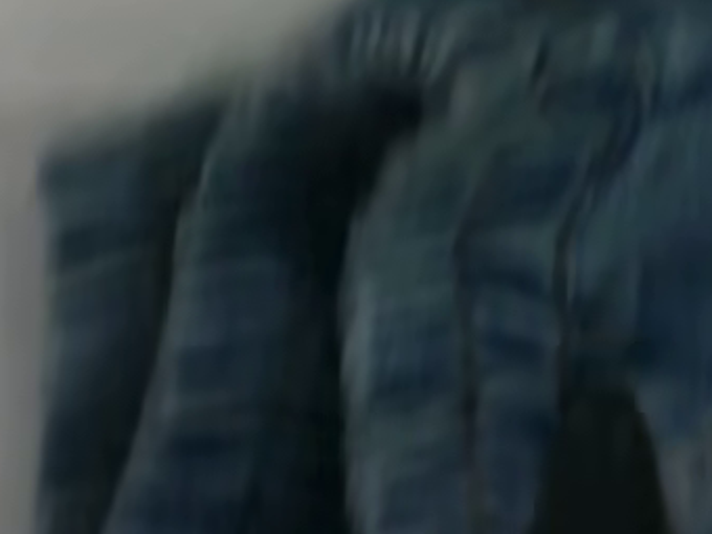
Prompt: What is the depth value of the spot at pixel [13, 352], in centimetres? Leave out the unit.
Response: 20.6

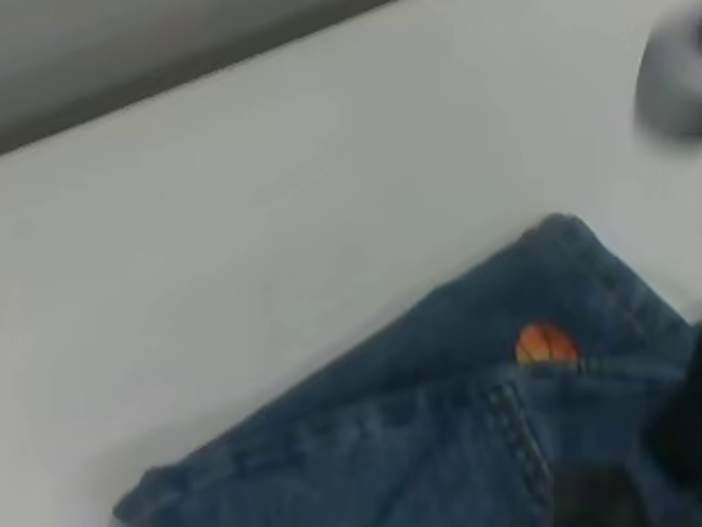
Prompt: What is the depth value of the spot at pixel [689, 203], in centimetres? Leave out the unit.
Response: 62.3

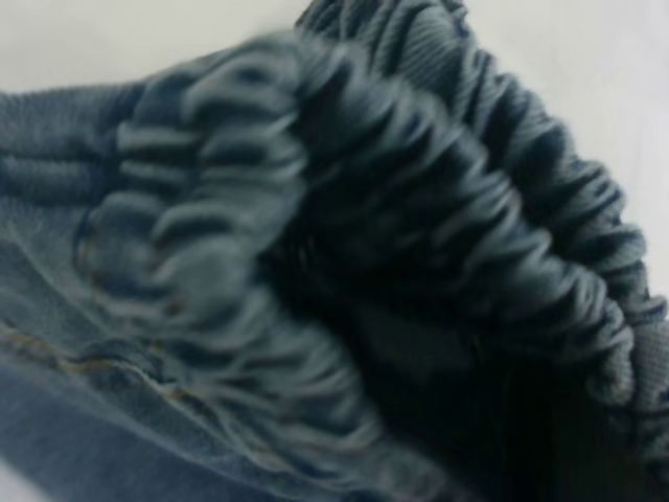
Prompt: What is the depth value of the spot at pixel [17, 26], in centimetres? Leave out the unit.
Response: 33.3

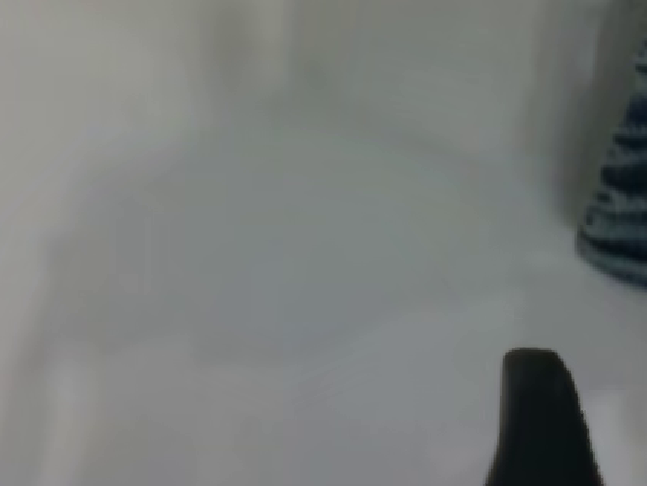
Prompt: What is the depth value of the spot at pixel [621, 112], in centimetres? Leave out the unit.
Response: 15.7

